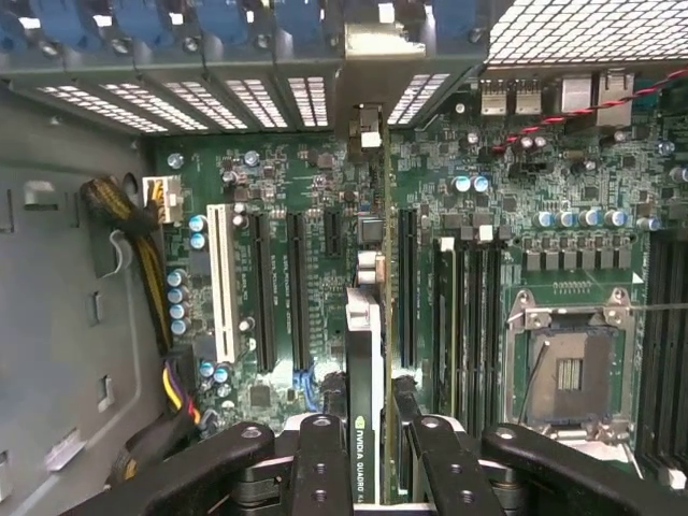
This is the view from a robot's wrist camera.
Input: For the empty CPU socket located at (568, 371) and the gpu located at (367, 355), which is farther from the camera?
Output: the empty CPU socket
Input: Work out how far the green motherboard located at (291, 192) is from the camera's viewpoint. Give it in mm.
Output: 234 millimeters
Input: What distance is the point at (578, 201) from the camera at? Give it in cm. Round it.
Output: 24 centimeters
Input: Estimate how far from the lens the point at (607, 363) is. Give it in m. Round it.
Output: 0.25 meters
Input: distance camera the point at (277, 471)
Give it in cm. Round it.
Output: 10 centimeters
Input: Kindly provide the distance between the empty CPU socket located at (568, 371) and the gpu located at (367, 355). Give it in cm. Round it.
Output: 18 centimeters
